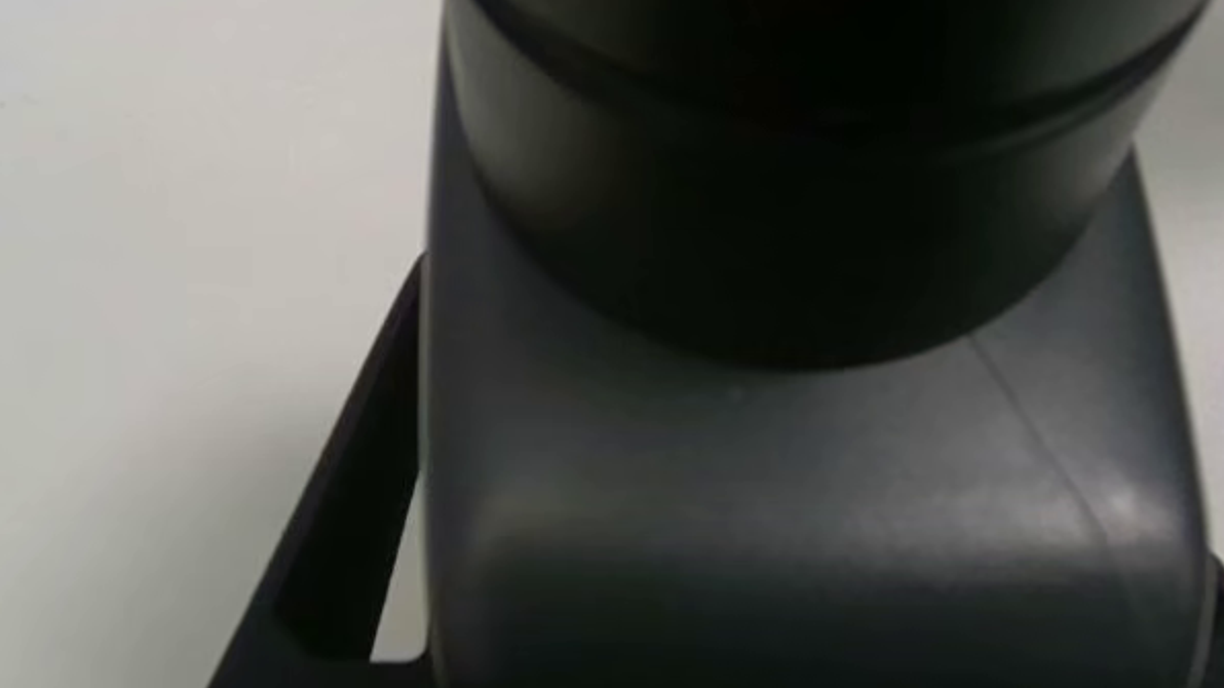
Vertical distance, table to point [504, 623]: 9 centimeters.
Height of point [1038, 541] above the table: 8 centimeters.
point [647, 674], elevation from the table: 8 centimeters.
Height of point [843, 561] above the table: 9 centimeters.
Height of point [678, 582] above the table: 9 centimeters.
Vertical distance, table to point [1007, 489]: 9 centimeters.
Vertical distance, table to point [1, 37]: 0 centimeters.
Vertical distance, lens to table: 16 centimeters.
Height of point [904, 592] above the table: 8 centimeters.
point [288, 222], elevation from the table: 0 centimeters.
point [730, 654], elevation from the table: 8 centimeters.
